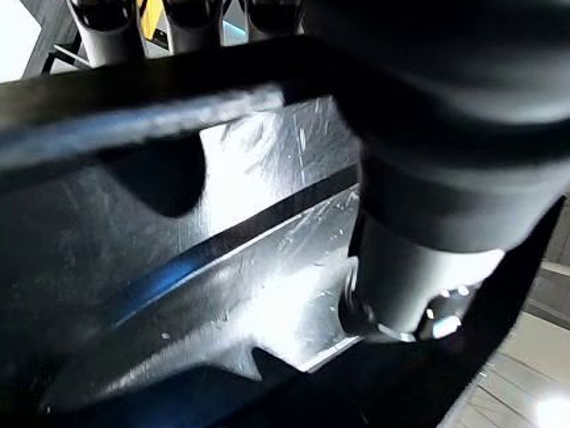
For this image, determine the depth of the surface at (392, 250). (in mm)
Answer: 77 mm
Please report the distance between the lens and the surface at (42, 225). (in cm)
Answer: 7.5 cm
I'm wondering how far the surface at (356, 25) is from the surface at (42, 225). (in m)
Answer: 0.068 m
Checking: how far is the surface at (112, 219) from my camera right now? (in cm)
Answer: 8.5 cm
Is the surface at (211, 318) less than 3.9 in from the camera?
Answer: Nope
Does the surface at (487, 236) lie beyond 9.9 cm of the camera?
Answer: Nope
